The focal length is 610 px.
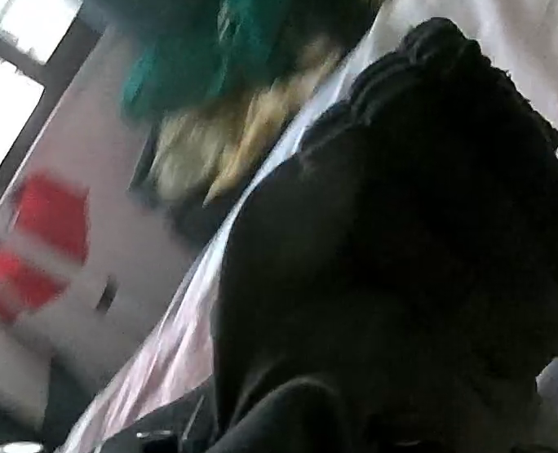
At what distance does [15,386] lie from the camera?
1310 mm

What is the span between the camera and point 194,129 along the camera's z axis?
5.277ft

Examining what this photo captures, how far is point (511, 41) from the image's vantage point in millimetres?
515

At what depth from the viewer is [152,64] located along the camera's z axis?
166.3 centimetres

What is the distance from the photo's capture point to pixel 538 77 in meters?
0.47

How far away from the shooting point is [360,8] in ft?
4.35

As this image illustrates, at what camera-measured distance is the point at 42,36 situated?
1.91 metres

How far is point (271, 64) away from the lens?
4.747ft
